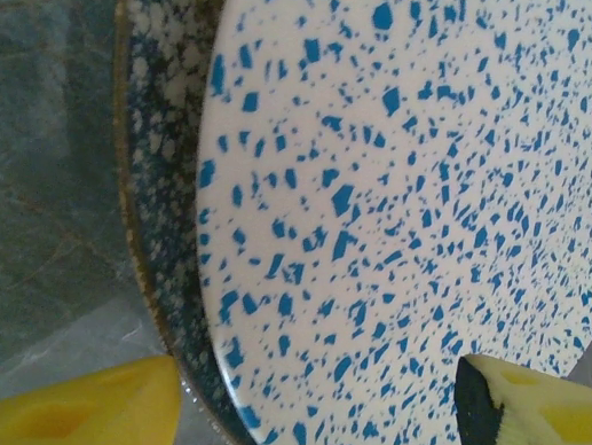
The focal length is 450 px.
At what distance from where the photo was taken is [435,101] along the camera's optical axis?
117 mm

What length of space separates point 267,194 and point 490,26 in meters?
0.082

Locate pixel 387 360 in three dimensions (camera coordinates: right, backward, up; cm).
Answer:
(2.8, -13.7, -4.2)

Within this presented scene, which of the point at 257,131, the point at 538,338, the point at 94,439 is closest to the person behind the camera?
the point at 94,439

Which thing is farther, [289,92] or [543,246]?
[543,246]

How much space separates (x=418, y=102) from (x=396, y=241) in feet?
0.123

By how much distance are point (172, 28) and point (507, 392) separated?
3.39 inches

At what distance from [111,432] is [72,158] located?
0.186 feet

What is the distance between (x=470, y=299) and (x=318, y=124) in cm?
9.4

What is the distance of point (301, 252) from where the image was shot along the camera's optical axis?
104mm

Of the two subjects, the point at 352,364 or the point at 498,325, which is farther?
the point at 498,325

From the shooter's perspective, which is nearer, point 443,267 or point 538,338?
point 443,267

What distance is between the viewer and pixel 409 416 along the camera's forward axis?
0.503ft

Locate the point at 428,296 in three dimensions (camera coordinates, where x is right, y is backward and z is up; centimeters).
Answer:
(4.2, -14.1, -2.3)

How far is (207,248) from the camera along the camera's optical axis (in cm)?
8.4

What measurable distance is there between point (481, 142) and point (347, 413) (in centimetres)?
9.0

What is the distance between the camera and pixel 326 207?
4.16 inches

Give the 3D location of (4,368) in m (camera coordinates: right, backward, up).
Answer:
(-0.065, -0.102, -0.032)

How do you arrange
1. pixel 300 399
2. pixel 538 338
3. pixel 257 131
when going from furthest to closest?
pixel 538 338
pixel 300 399
pixel 257 131

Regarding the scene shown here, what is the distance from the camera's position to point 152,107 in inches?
3.25

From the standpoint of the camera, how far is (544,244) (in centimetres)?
17.8

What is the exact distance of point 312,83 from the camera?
93mm

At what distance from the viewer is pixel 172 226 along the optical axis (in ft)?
0.303
